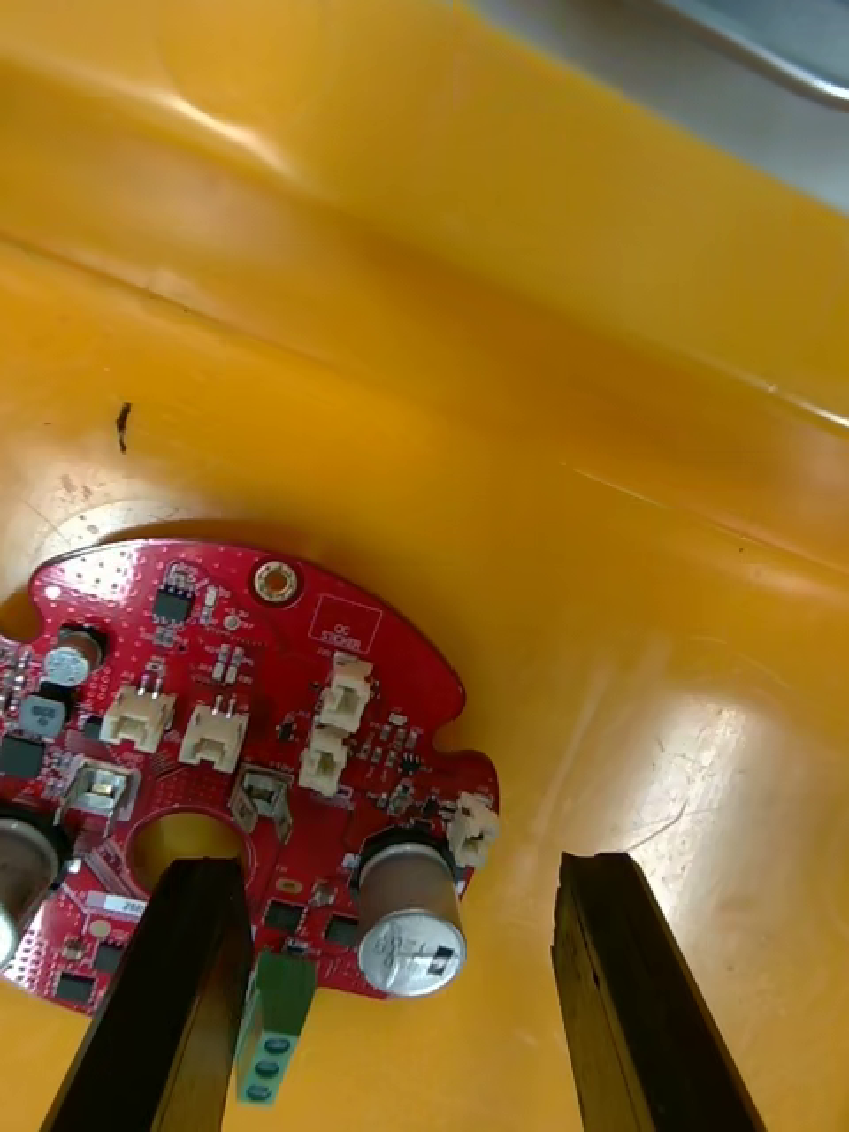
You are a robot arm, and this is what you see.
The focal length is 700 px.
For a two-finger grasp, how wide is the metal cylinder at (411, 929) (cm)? 1.4
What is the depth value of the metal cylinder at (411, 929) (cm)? 9.9
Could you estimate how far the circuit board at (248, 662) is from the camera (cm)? 10.3
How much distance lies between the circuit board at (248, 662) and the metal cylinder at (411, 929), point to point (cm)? 4.5
